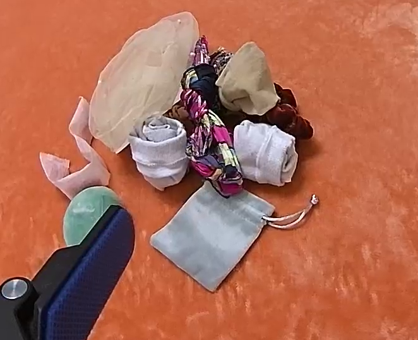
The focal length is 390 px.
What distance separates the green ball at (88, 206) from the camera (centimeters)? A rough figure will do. About 35 centimeters
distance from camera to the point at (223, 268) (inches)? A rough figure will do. About 13 inches
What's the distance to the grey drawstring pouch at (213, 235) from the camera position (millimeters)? About 338 millimeters
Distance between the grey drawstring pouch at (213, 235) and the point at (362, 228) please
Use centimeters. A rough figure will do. About 13 centimeters
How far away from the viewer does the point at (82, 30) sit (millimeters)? About 564 millimeters
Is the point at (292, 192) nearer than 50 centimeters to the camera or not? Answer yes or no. Yes
